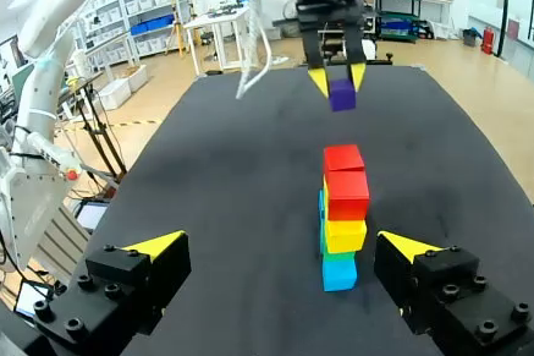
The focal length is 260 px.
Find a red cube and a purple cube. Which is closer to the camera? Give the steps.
Red cube: pixel (347, 193), depth ~ 19.0 cm
Purple cube: pixel (341, 87), depth ~ 30.4 cm
Depths: 19.0 < 30.4
Closer: red cube
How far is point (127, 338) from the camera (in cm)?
4.6
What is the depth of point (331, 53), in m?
2.850
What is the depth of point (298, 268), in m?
0.259
